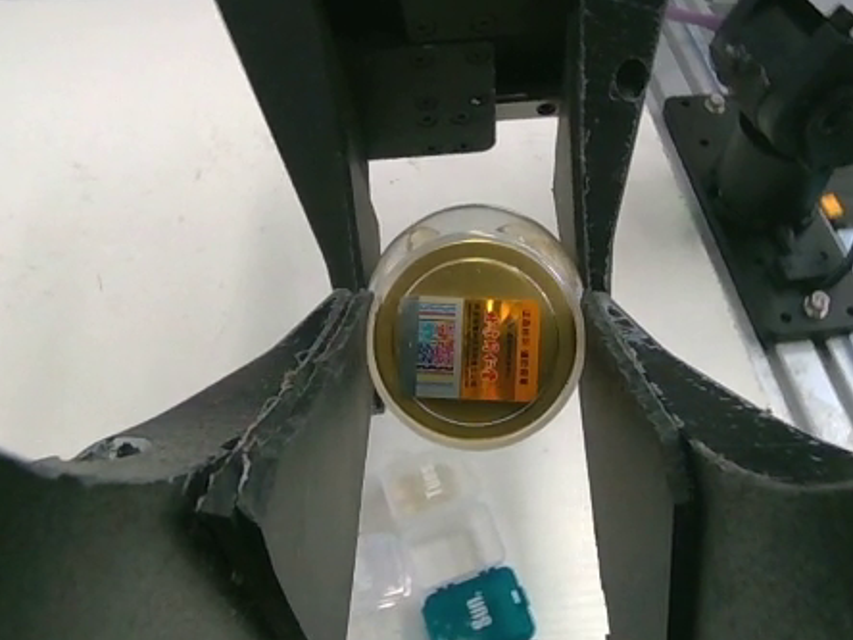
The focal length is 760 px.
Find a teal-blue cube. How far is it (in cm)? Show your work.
Location: (479, 615)
Opposite edges: (430, 637), (526, 598)
Apparent size = √((526 - 430)² + (637 - 598)²) = 104 px
Real size ≈ 4.0 cm
Distance = focal length × real size / apparent size = 760 × 4.0 / 104 = 29.2 cm
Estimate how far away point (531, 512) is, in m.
0.340
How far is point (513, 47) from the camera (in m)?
0.197
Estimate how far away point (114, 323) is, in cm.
39.3
